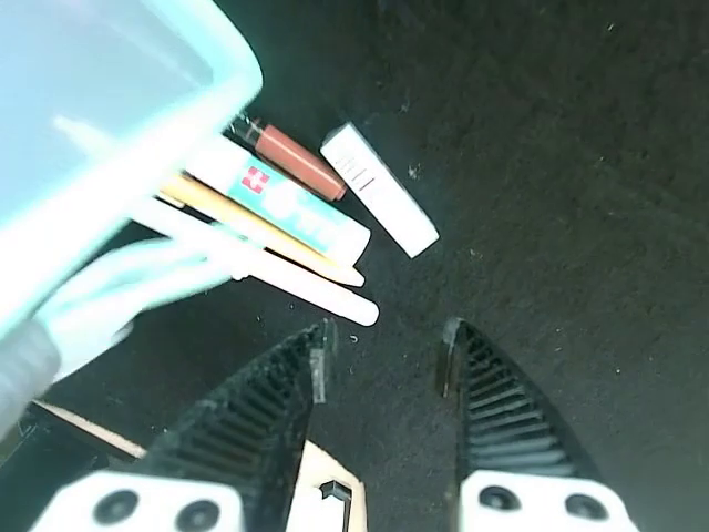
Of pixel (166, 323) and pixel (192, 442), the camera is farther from pixel (166, 323).
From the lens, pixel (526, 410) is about 9.8 cm away.
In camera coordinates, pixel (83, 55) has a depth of 22.8 cm.
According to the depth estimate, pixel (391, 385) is 27.8 cm from the camera.
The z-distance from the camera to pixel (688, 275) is 25.8 cm.
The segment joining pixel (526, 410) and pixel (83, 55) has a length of 23.6 cm.
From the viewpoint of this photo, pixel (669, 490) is 29.9 cm away.
